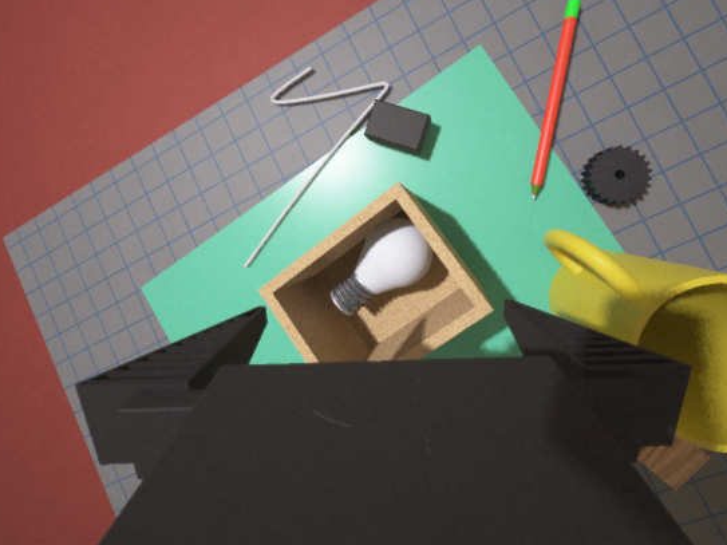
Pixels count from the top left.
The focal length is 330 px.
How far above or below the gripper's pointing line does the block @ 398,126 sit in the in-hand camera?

The end-effector-frame vertical offset from the gripper line to the block @ 398,126 comes out to 7.3 centimeters up.

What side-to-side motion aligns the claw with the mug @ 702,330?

To line the gripper up with the mug @ 702,330, it needs to move 18.0 centimeters right.

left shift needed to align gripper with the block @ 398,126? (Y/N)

N

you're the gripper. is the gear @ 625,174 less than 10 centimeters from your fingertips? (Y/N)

N

